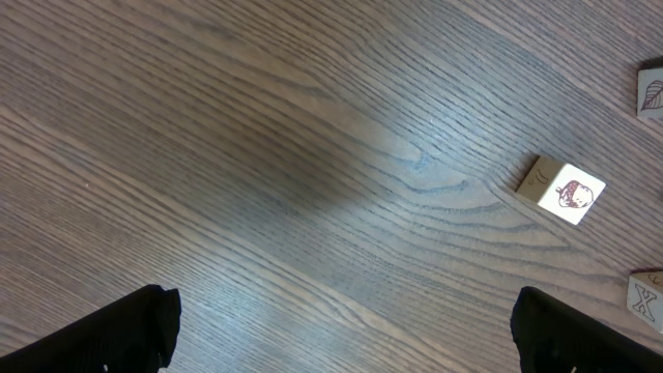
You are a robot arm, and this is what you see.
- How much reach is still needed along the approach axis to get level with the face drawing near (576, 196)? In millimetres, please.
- About 112 millimetres along the axis.
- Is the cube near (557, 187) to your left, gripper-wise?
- No.
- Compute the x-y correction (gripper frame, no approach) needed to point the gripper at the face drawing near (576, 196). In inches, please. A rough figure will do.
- It's 6 inches right and 1 inch down.
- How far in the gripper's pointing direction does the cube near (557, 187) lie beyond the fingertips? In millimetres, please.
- Close to 115 millimetres.
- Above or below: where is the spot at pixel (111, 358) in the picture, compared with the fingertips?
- The spot at pixel (111, 358) appears below the fingertips in the picture.
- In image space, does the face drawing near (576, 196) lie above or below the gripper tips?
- In the picture, the face drawing near (576, 196) is above the gripper tips.
